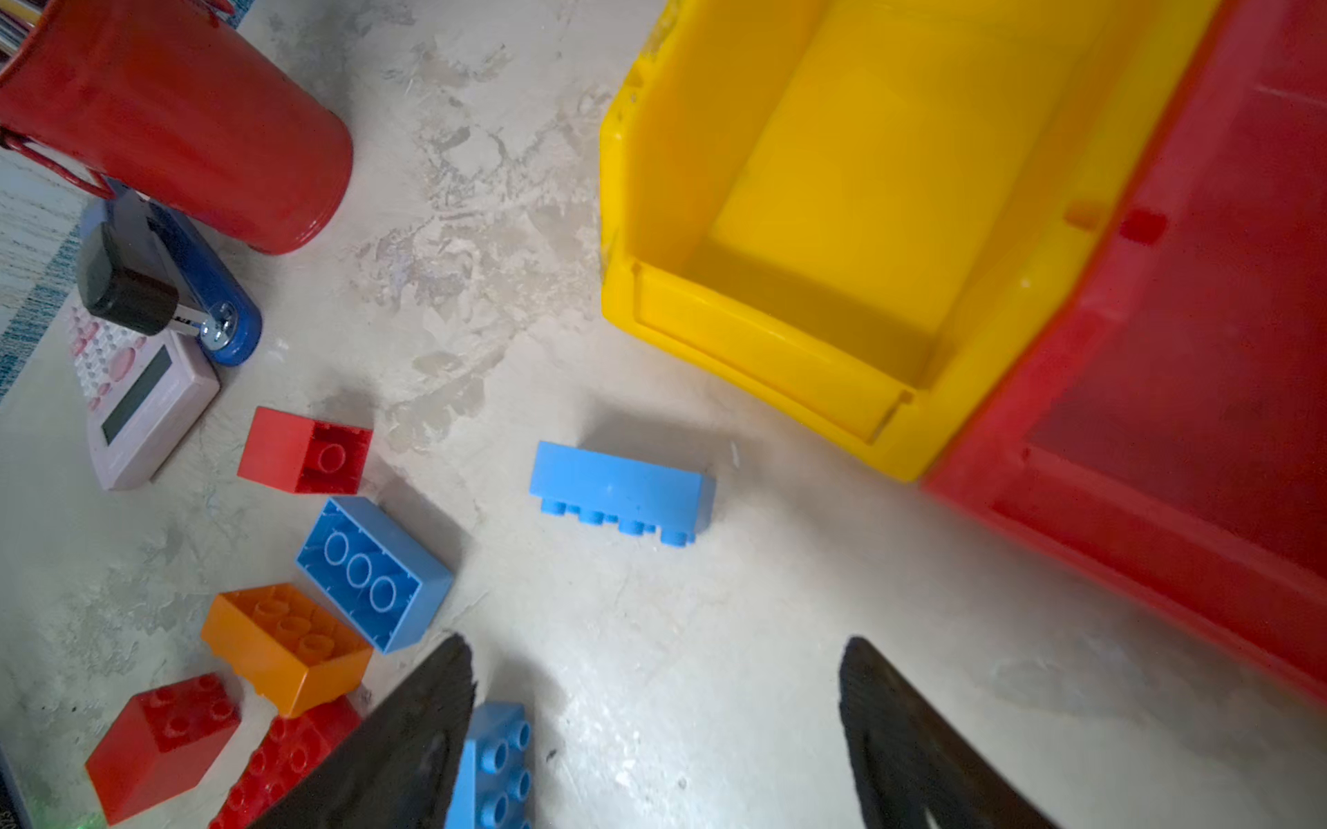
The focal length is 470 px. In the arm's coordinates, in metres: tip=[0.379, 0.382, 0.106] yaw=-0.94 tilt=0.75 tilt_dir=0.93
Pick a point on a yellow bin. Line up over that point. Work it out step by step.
Yellow bin: pixel (868, 165)
Going straight down, the gripper lands at: (721, 611)
Gap right in the picture ≈ 0.067 m
Gap up in the picture ≈ 0.166 m
Picture right, in the arm's axes = (cos(yaw), sin(yaw)) = (cos(-0.94), sin(-0.94)) = (0.590, -0.808)
Picture up, in the arm's axes = (-sin(yaw), cos(yaw)) = (0.808, 0.590)
Move = gap right × picture right + gap up × picture up = 0.067 × (0.590, -0.808) + 0.166 × (0.808, 0.590) = (0.174, 0.044) m
Goal = tip + move = (0.379, 0.382) + (0.174, 0.044) = (0.553, 0.426) m
Length of the move = √(0.174² + 0.044²) = 0.179 m
Lined up already (within 0.02 m)? 0.179 ≥ 0.02, so no
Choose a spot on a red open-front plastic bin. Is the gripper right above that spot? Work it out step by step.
Red open-front plastic bin: pixel (1140, 453)
Going straight down, the gripper lands at: (721, 611)
Gap right in the picture ≈ 0.138 m
Gap up in the picture ≈ 0.052 m
Picture right, in the arm's axes = (cos(yaw), sin(yaw)) = (cos(-0.94), sin(-0.94)) = (0.590, -0.808)
Picture up, in the arm's axes = (-sin(yaw), cos(yaw)) = (0.808, 0.590)
Move = gap right × picture right + gap up × picture up = 0.138 × (0.590, -0.808) + 0.052 × (0.808, 0.590) = (0.123, -0.081) m
Goal = tip + move = (0.379, 0.382) + (0.123, -0.081) = (0.502, 0.301) m
Length of the move = √(0.123² + (-0.081)²) = 0.147 m
Lined up (within 0.02 m)? 0.147 ≥ 0.02, so no
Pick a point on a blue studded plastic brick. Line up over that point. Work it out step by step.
Blue studded plastic brick: pixel (361, 559)
Going straight down, the gripper lands at: (721, 611)
Gap right in the picture ≈ -0.156 m
Gap up in the picture ≈ 0.016 m
Picture right, in the arm's axes = (cos(yaw), sin(yaw)) = (cos(-0.94), sin(-0.94)) = (0.590, -0.808)
Picture up, in the arm's axes = (-sin(yaw), cos(yaw)) = (0.808, 0.590)
Move = gap right × picture right + gap up × picture up = -0.156 × (0.590, -0.808) + 0.016 × (0.808, 0.590) = (-0.079, 0.135) m
Goal = tip + move = (0.379, 0.382) + (-0.079, 0.135) = (0.300, 0.517) m
Length of the move = √((-0.079)² + 0.135²) = 0.156 m
Lined up already (within 0.02 m)? 0.156 ≥ 0.02, so no
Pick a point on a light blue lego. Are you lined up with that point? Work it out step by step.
Light blue lego: pixel (491, 792)
Going straight down, the gripper lands at: (721, 611)
Gap right in the picture ≈ -0.082 m
Gap up in the picture ≈ -0.058 m
Picture right, in the arm's axes = (cos(yaw), sin(yaw)) = (cos(-0.94), sin(-0.94)) = (0.590, -0.808)
Picture up, in the arm's axes = (-sin(yaw), cos(yaw)) = (0.808, 0.590)
Move = gap right × picture right + gap up × picture up = -0.082 × (0.590, -0.808) + (-0.058) × (0.808, 0.590) = (-0.095, 0.032) m
Goal = tip + move = (0.379, 0.382) + (-0.095, 0.032) = (0.284, 0.414) m
Length of the move = √((-0.095)² + 0.032²) = 0.100 m
Lined up (within 0.02 m)? 0.100 ≥ 0.02, so no
